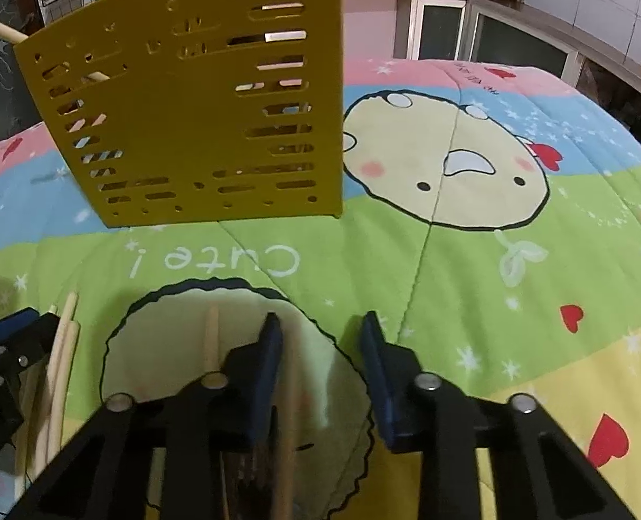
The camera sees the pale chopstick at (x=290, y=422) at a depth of 10.9 cm.
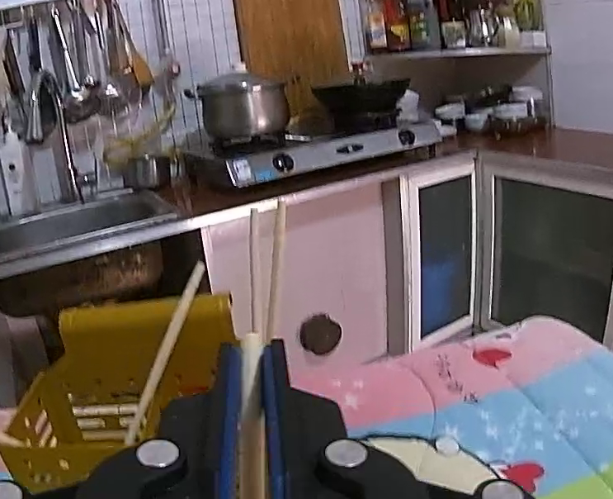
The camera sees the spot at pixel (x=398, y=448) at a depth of 35.6 cm.
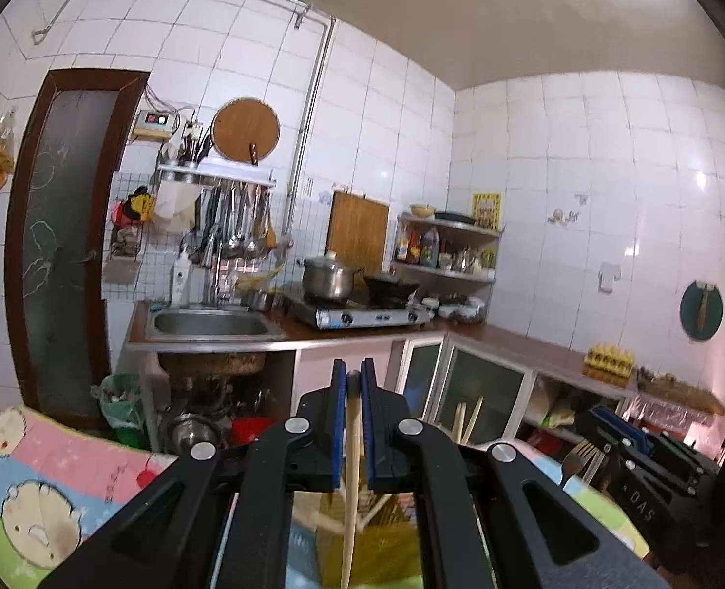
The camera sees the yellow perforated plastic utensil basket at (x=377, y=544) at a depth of 20.0 cm.
